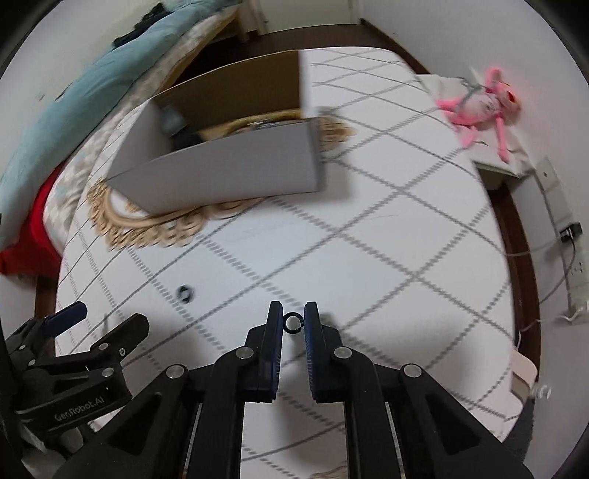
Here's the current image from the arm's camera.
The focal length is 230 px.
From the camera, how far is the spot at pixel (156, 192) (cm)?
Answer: The camera is 16.2 centimeters from the spot at pixel (156, 192).
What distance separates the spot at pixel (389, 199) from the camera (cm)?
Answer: Depth: 15.8 centimeters.
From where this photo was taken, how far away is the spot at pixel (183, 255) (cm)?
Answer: 17.7 centimeters, roughly.
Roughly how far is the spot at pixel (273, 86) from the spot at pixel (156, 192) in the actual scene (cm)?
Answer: Best guess: 15.0 centimeters.
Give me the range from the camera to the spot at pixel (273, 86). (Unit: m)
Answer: Estimated at 0.182 meters.
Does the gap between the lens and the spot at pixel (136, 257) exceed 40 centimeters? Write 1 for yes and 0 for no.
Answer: 0
